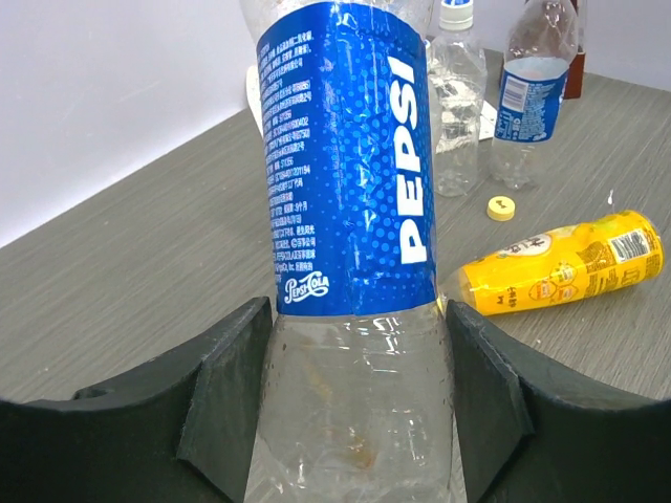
Input: What is the distance between the spot at x=190, y=205 and the spot at x=382, y=410, measured point to point? Answer in cm.
Output: approximately 53 centimetres
Input: The spot at x=113, y=202 closer than the spot at x=398, y=177? Answer yes or no.
Output: no
Input: In the actual world, the spot at x=526, y=37 is how far from the spot at x=648, y=268? Answer in cm.
Output: approximately 24 centimetres
Input: depth of the spot at x=382, y=410
Answer in cm.
Output: approximately 12 centimetres
Input: Seen from the camera, which is farther off, the spot at x=201, y=213 or the spot at x=648, y=268?
Output: the spot at x=201, y=213
Input: Need depth of the spot at x=190, y=205 from the camera. Answer in cm.
Output: approximately 59 centimetres
Input: What is the distance between the camera and the spot at x=526, y=37? Answer in cm.
Output: approximately 42 centimetres
Input: Find the real distance, not the image one, between the spot at x=113, y=202 and the spot at x=201, y=213. Answer in cm.
Output: approximately 14 centimetres
